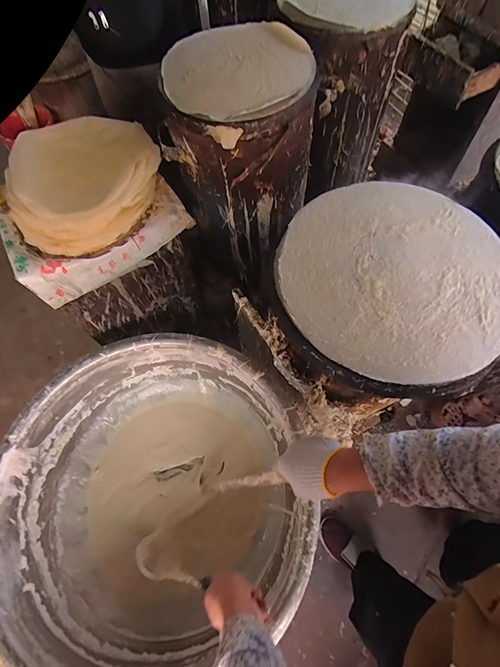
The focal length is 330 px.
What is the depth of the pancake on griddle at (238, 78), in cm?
78.1
